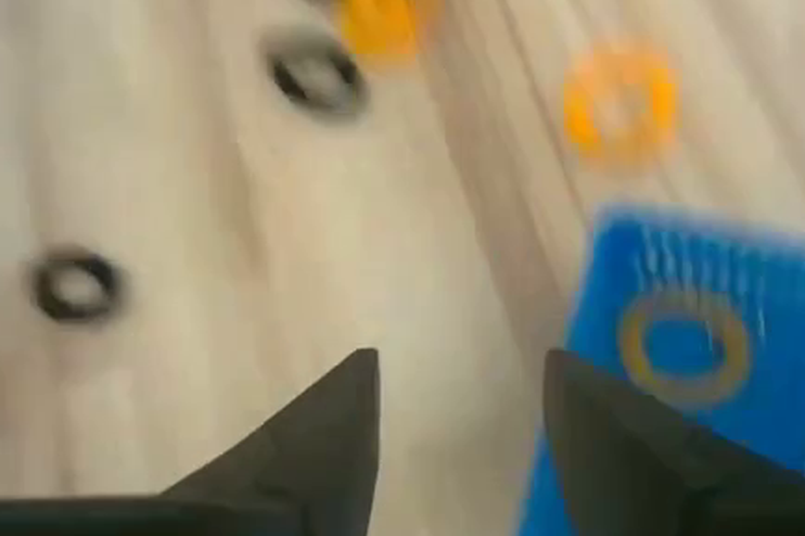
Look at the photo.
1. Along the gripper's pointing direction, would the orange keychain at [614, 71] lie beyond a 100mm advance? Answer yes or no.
yes
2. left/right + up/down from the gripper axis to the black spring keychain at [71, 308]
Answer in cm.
20.5cm left and 8.5cm down
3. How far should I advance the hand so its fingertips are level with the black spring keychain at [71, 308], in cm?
21.8cm
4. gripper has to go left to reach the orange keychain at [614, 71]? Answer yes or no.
no
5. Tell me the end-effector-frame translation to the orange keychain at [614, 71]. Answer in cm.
9.1cm right, 4.4cm up and 21.9cm forward
